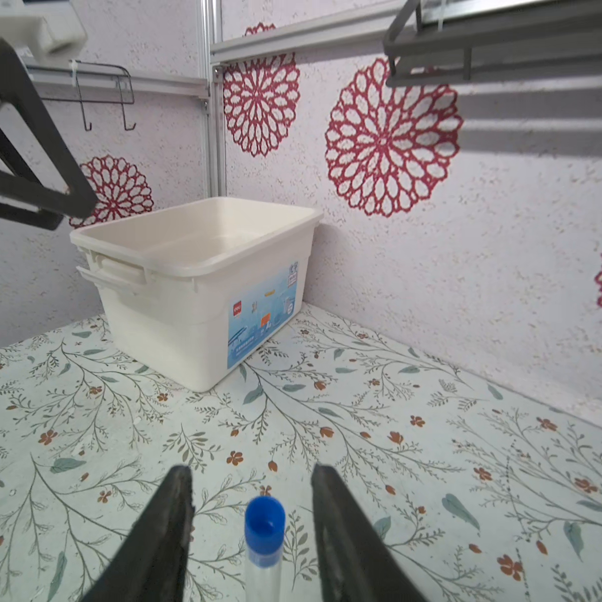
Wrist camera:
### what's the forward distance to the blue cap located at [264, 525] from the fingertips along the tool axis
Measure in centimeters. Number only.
1.2

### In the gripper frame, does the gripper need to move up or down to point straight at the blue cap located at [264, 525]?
down

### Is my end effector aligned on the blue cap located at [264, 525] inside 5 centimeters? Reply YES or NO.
YES

